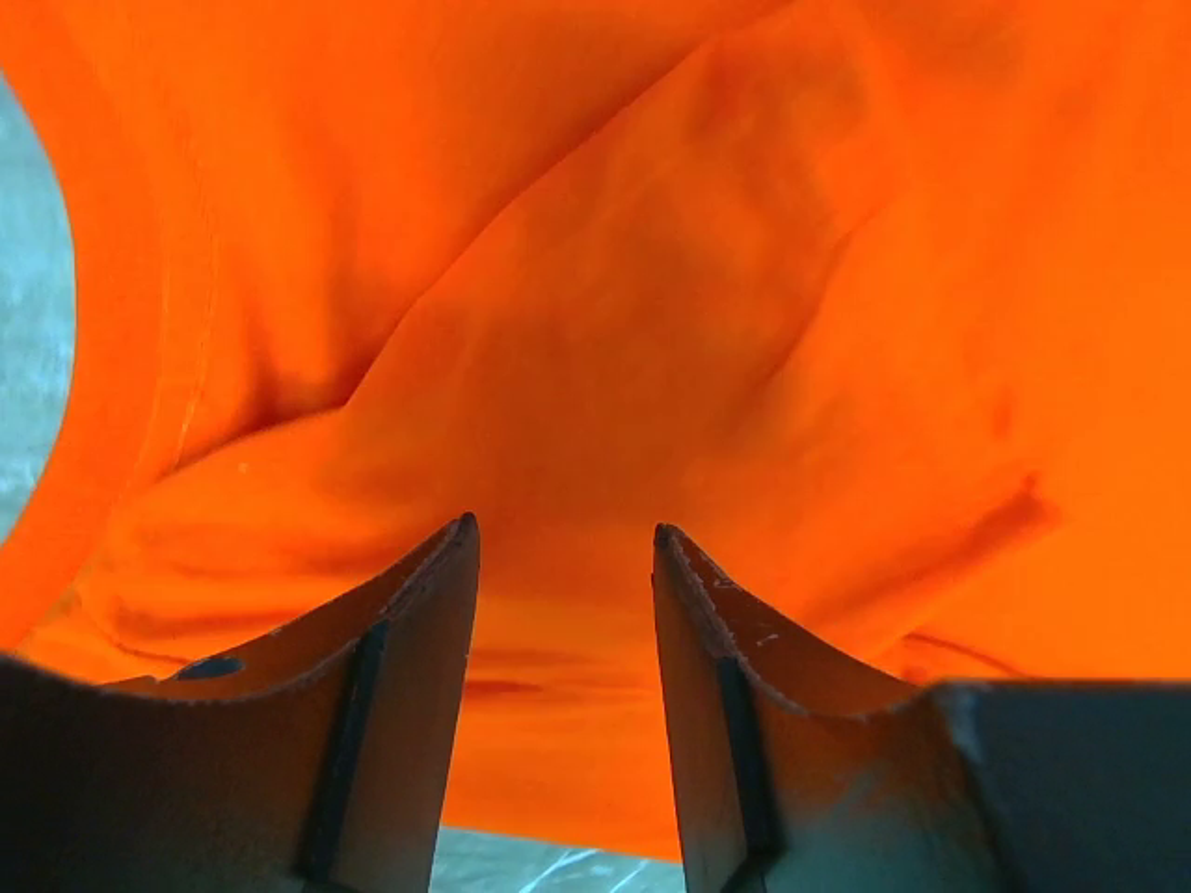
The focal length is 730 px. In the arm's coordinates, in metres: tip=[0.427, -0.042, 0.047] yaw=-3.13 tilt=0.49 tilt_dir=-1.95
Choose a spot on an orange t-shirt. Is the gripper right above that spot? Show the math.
Orange t-shirt: at (812, 283)
Going straight down, the gripper lands at: (544, 471)
Gap right in the image ≈ 0.062 m
Gap up in the image ≈ 0.044 m
Image right, in the arm's axes = (cos(yaw), sin(yaw)) = (cos(-3.13), sin(-3.13)) = (-1.000, -0.012)
Image up, in the arm's axes = (-sin(yaw), cos(yaw)) = (0.012, -1.000)
Move = gap right · image right + gap up · image up = 0.062 · (-1.000, -0.012) + 0.044 · (0.012, -1.000) = (-0.061, -0.045) m
New position = tip + move = (0.427, -0.042) + (-0.061, -0.045) = (0.366, -0.087) m
Length of the move = √((-0.061)² + (-0.045)²) = 0.076 m
Lined up (within 0.02 m)? 0.076 ≥ 0.02, so no
